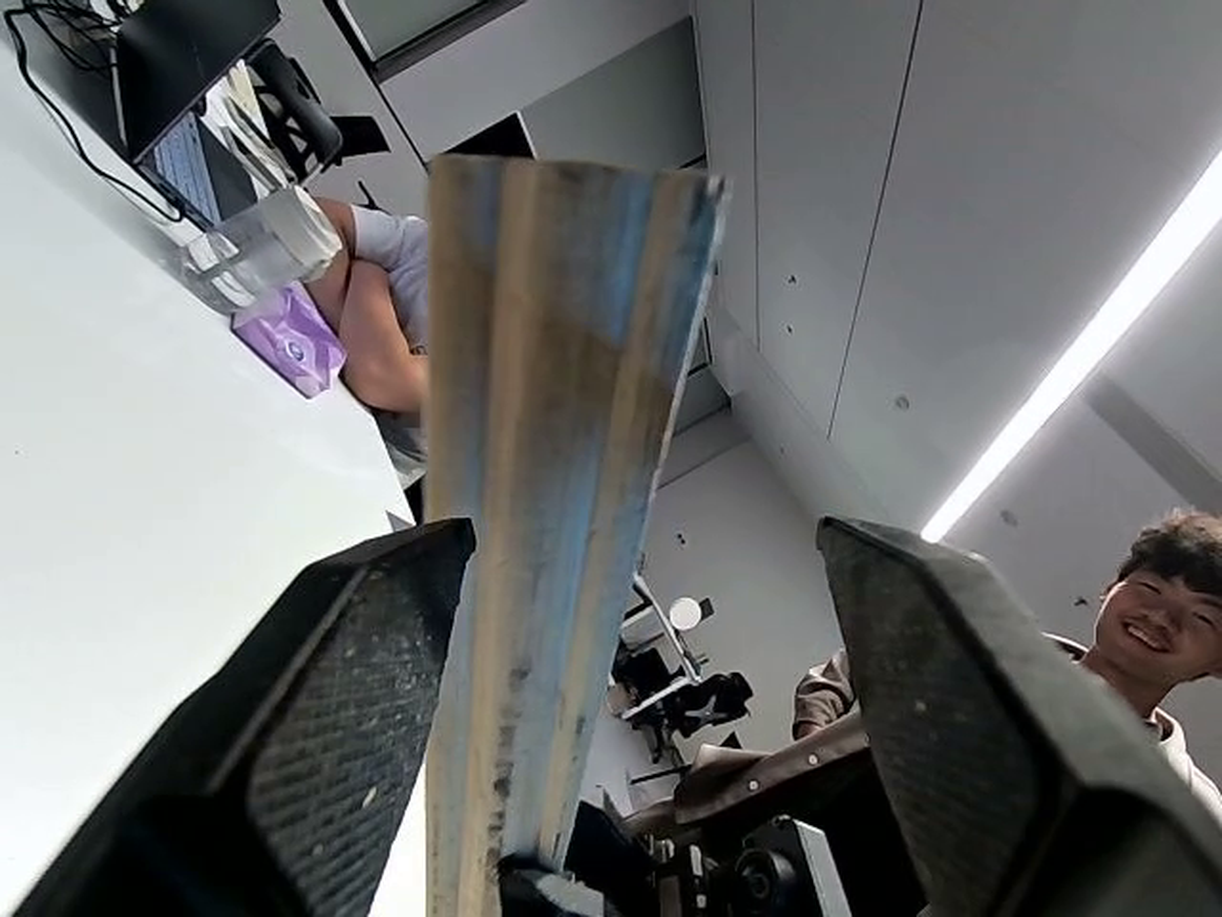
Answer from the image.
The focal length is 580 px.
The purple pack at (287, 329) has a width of 0.09 m.
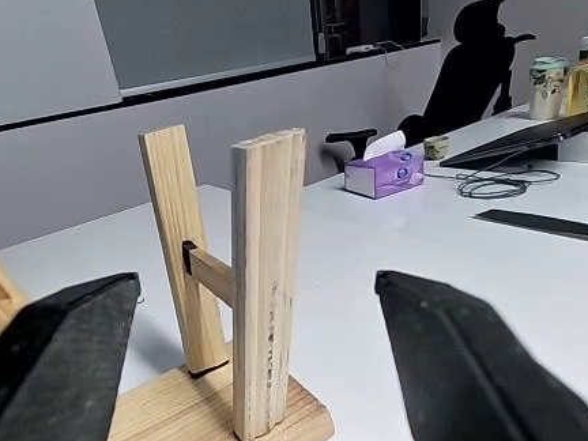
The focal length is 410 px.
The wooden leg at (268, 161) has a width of 0.03 m.
